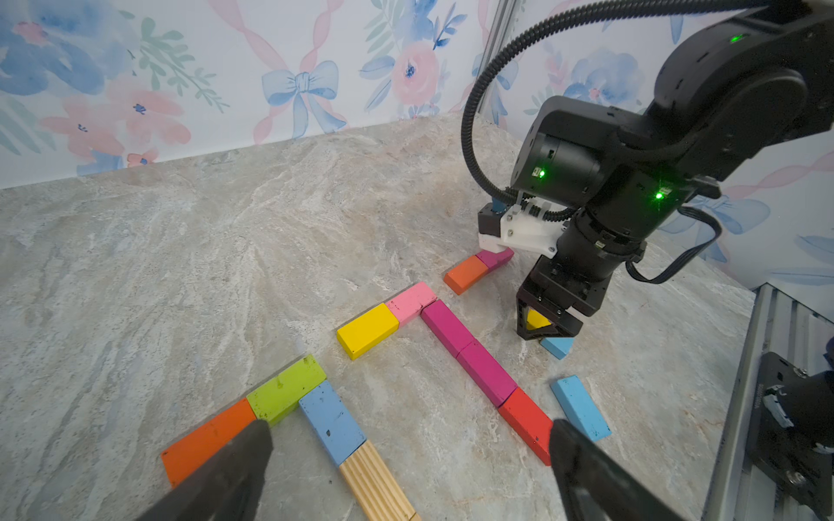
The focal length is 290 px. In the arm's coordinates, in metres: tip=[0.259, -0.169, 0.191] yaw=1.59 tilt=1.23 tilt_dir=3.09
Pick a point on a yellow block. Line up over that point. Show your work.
Yellow block: at (366, 331)
Going straight down, the gripper lands at: (371, 503)
Error right in the picture ≈ -0.017 m
Error up in the picture ≈ 0.133 m
Picture right, in the arm's axes = (cos(yaw), sin(yaw)) = (cos(1.59), sin(1.59)) = (-0.019, 1.000)
Picture up, in the arm's axes = (-sin(yaw), cos(yaw)) = (-1.000, -0.019)
Move = error right × picture right + error up × picture up = -0.017 × (-0.019, 1.000) + 0.133 × (-1.000, -0.019) = (-0.133, -0.020) m
Goal = tip + move = (0.259, -0.169) + (-0.133, -0.020) = (0.126, -0.189) m
Length of the move = √((-0.133)² + (-0.020)²) = 0.134 m
Lined up already (within 0.02 m)? 0.134 ≥ 0.02, so no
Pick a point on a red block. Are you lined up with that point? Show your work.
Red block: at (528, 420)
Going straight down, the gripper lands at: (371, 503)
Error right in the picture ≈ 0.143 m
Error up in the picture ≈ 0.060 m
Picture right, in the arm's axes = (cos(yaw), sin(yaw)) = (cos(1.59), sin(1.59)) = (-0.019, 1.000)
Picture up, in the arm's axes = (-sin(yaw), cos(yaw)) = (-1.000, -0.019)
Move = error right × picture right + error up × picture up = 0.143 × (-0.019, 1.000) + 0.060 × (-1.000, -0.019) = (-0.063, 0.142) m
Goal = tip + move = (0.259, -0.169) + (-0.063, 0.142) = (0.196, -0.027) m
Length of the move = √((-0.063)² + 0.142²) = 0.155 m
Lined up (within 0.02 m)? 0.155 ≥ 0.02, so no
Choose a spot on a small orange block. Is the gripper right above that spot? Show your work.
Small orange block: at (189, 453)
Going straight down, the gripper lands at: (371, 503)
Error right in the picture ≈ -0.137 m
Error up in the picture ≈ 0.026 m
Picture right, in the arm's axes = (cos(yaw), sin(yaw)) = (cos(1.59), sin(1.59)) = (-0.019, 1.000)
Picture up, in the arm's axes = (-sin(yaw), cos(yaw)) = (-1.000, -0.019)
Move = error right × picture right + error up × picture up = -0.137 × (-0.019, 1.000) + 0.026 × (-1.000, -0.019) = (-0.023, -0.137) m
Goal = tip + move = (0.259, -0.169) + (-0.023, -0.137) = (0.236, -0.306) m
Length of the move = √((-0.023)² + (-0.137)²) = 0.139 m
Lined up (within 0.02 m)? 0.139 ≥ 0.02, so no
